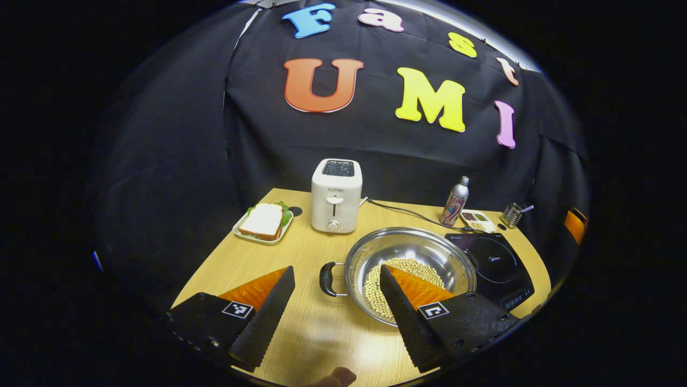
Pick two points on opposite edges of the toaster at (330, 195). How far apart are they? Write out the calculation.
Real span ~ 11.1 cm
Edges: (312, 194), (360, 197)
Span in pixels = sqrt((360 - 312)**2 + (197 - 194)**2) = 48 px
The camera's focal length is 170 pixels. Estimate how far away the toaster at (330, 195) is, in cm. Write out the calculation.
Distance = focal length * real span / span in pixels = 170 * 11.1 / 48 = 39.3 cm
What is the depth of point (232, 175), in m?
0.60
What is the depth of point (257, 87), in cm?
48.4
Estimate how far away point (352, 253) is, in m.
0.30
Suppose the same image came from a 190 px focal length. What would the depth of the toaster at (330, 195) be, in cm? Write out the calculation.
Distance = focal length * real span / span in pixels = 190 * 11.1 / 48 = 43.9 cm
